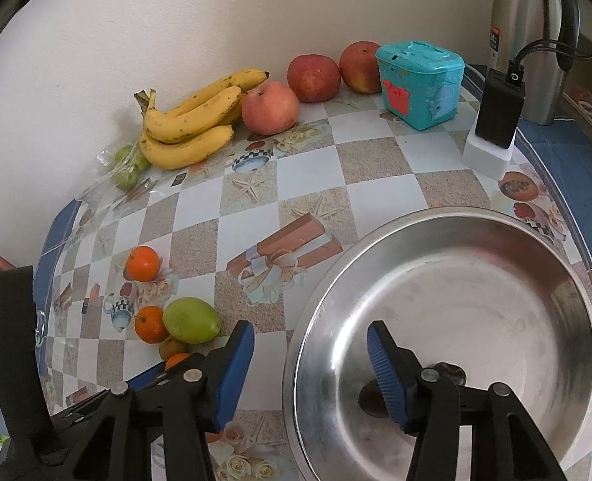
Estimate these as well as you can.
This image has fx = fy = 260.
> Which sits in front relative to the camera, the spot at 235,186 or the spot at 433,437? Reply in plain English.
That would be the spot at 433,437.
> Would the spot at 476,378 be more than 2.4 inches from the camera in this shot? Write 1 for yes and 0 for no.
1
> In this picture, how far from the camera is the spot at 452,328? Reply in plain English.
I'd say 5.9 inches.
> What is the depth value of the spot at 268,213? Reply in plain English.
It's about 9.7 inches away.
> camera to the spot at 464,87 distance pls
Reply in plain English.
About 10.7 inches.
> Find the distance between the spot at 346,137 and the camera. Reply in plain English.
Roughly 10.6 inches.
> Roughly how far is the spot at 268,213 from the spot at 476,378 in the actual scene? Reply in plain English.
9.0 inches or so.
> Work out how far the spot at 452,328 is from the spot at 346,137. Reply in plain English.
They're about 8.7 inches apart.
